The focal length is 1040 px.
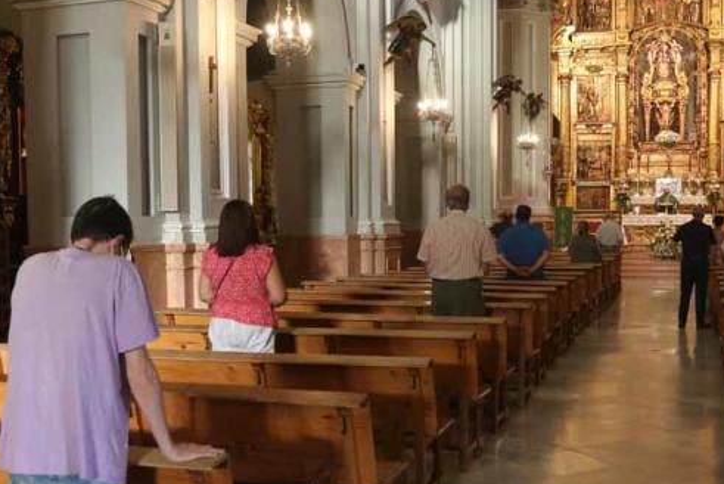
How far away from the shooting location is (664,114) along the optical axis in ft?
100

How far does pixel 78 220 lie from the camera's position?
2.90 meters

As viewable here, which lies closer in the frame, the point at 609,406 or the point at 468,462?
the point at 468,462

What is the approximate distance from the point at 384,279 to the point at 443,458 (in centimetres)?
566

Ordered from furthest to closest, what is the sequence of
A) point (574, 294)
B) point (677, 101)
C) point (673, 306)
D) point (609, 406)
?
point (677, 101) > point (673, 306) > point (574, 294) > point (609, 406)

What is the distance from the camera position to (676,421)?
7795 millimetres

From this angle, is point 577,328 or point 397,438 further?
point 577,328

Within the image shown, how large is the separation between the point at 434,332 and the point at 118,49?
3.75 metres

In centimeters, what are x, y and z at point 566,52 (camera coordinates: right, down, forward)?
(611, -560, 3132)

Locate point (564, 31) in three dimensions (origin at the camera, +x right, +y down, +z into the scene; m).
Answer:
(6.04, -6.22, 31.44)

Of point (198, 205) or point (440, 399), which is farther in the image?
point (198, 205)

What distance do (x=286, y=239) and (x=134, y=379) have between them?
11.1 meters

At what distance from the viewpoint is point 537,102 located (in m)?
24.2

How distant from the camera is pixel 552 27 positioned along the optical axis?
101 feet

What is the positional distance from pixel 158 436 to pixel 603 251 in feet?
58.8

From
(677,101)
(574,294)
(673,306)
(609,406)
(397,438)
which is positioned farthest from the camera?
(677,101)

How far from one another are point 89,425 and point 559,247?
23.5 metres

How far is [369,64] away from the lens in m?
14.6

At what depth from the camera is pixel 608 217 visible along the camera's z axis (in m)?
27.5

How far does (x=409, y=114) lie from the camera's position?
19.0 m

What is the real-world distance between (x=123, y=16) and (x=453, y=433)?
13.7ft

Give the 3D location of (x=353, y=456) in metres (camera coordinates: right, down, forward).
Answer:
(-0.04, 0.88, 4.21)

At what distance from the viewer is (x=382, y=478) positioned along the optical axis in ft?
14.6
